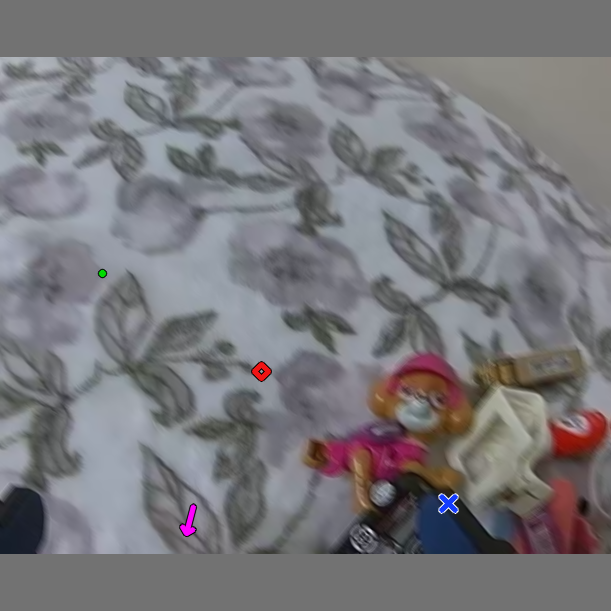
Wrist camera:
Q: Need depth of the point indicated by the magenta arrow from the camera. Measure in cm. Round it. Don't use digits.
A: Sixteen centimetres
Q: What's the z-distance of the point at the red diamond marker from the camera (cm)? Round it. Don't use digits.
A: Twenty centimetres
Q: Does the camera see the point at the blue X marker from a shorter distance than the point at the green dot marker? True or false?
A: True
